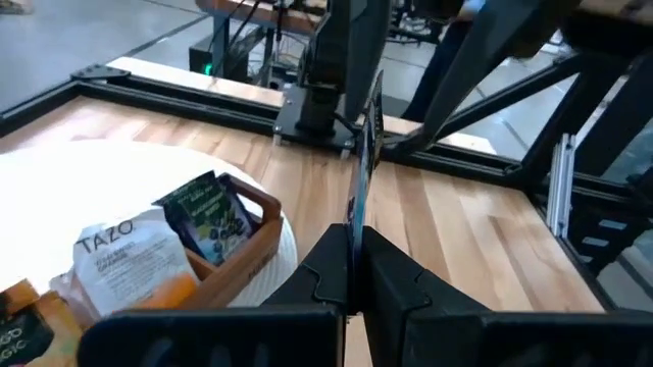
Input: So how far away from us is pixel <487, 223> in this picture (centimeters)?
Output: 46.1 cm
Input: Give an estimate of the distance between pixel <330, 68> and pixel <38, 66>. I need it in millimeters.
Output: 2915 mm
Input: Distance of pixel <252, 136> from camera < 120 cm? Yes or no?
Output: yes
